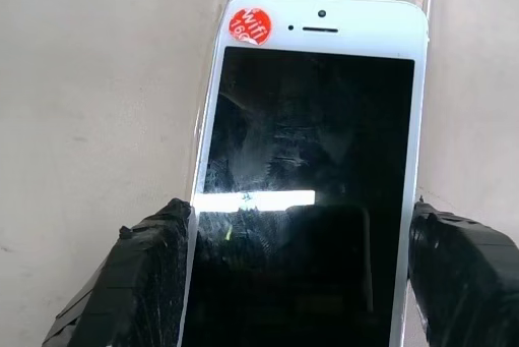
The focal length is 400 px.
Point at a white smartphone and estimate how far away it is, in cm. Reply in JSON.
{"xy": [292, 334], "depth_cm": 9.3}
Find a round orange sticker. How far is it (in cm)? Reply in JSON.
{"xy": [251, 25], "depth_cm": 10.6}
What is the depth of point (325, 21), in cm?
10.3
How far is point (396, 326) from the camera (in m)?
0.09
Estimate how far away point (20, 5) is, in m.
0.12
